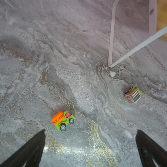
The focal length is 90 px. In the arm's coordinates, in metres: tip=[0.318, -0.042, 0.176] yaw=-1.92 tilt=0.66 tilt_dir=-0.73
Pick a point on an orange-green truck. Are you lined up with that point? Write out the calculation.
Orange-green truck: at (63, 119)
Spot straight below the gripper: (73, 110)
Gap right in the picture ≈ -0.026 m
Gap up in the picture ≈ -0.016 m
Picture right, in the arm's axes = (cos(yaw), sin(yaw)) = (cos(-1.92), sin(-1.92)) = (-0.342, -0.940)
Picture up, in the arm's axes = (-sin(yaw), cos(yaw)) = (0.940, -0.342)
Move = gap right * picture right + gap up * picture up = -0.026 * (-0.342, -0.940) + (-0.016) * (0.940, -0.342) = (-0.006, 0.030) m
New position = tip + move = (0.318, -0.042) + (-0.006, 0.030) = (0.312, -0.012) m
Length of the move = sqrt((-0.006)^2 + 0.030^2) = 0.031 m
Lined up (within 0.02 m)? 0.031 >= 0.02, so no
